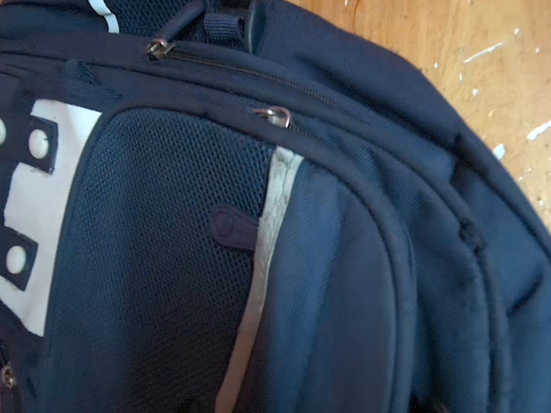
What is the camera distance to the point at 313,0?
22.1 cm

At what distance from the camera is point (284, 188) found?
0.337ft

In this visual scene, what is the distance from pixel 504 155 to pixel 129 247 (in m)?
0.197

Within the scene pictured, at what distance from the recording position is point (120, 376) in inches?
5.52

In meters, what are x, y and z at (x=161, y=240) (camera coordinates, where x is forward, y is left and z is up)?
(0.133, 0.044, -0.013)

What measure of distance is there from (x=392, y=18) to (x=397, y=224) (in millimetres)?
163

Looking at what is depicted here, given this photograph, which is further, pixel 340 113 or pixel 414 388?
pixel 340 113

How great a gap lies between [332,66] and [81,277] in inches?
5.59

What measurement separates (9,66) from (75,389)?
0.575ft

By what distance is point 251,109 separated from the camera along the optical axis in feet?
0.419

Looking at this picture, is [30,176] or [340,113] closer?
[340,113]

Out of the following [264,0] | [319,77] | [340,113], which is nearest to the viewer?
[340,113]

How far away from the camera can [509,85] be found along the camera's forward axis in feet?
0.570

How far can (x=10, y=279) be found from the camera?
0.622 feet

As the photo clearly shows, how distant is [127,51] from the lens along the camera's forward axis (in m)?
0.181

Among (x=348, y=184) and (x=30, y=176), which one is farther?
(x=30, y=176)

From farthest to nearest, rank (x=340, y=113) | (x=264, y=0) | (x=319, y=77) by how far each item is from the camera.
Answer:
(x=264, y=0) > (x=319, y=77) > (x=340, y=113)

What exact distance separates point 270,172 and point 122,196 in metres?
0.073

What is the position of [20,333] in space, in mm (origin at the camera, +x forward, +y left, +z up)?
(192, 140, -67)

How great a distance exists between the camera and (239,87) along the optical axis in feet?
0.461

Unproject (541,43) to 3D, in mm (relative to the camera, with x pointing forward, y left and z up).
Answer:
(168, -144, 82)

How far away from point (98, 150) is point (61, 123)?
44 millimetres

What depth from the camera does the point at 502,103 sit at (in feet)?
0.574
